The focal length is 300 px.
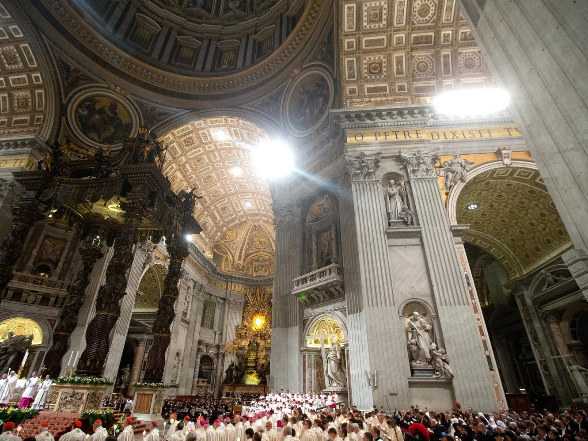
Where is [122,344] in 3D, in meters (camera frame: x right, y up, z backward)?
(-8.10, -5.82, -13.73)

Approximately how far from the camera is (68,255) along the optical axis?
1329 cm

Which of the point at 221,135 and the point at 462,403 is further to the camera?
the point at 221,135

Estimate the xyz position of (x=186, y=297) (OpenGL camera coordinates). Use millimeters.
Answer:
(-7505, -5312, -20418)

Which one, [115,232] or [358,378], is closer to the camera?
[358,378]

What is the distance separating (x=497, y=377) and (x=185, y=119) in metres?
18.2

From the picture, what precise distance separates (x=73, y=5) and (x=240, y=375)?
24.1 meters

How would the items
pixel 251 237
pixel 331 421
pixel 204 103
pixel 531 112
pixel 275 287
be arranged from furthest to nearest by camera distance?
pixel 251 237 > pixel 204 103 > pixel 275 287 > pixel 331 421 > pixel 531 112

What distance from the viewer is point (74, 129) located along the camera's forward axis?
48.5 ft

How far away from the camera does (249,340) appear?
23.8m

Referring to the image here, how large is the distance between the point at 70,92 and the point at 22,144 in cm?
366

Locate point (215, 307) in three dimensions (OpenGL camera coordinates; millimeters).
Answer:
(-6506, -7134, -24332)

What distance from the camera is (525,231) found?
1279cm

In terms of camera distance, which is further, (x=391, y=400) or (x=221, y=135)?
(x=221, y=135)

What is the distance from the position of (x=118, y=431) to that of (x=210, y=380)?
18500 mm

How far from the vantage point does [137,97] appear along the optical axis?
16.5 m

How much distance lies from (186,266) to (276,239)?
965 cm

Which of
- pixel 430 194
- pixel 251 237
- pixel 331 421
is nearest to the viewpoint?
pixel 331 421

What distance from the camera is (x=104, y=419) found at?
18.3 feet

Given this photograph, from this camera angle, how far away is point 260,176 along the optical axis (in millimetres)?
21062

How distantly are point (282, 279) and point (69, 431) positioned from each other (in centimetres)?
858

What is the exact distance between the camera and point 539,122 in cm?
345

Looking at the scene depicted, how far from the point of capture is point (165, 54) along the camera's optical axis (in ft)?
58.1
